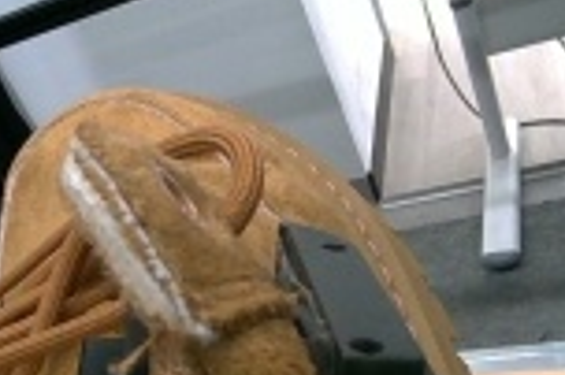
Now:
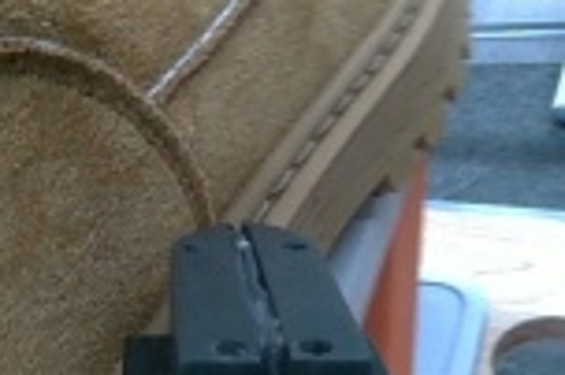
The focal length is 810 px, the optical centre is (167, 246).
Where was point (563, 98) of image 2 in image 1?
[489, 246]
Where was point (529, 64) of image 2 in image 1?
[455, 221]
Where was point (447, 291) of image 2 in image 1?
out of view
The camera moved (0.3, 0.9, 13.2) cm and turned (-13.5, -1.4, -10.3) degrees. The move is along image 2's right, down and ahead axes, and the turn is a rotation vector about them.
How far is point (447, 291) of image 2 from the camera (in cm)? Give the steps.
Same point in image 1: out of view, so can't triangulate
Depth by eye: about 36.4 cm
